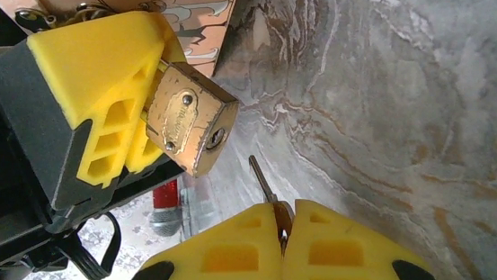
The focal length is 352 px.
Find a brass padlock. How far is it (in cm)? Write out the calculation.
Pixel: (192, 118)
Edges: (152, 93), (223, 143)
Size in pixels = √((223 - 152)² + (143 - 93)²) = 87 px
Physical size ≈ 2.7 cm
Distance = focal length × physical size / size in pixels = 352 × 2.7 / 87 = 10.9 cm
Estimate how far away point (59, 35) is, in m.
0.093
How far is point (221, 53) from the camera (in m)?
0.223
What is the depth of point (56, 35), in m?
0.092
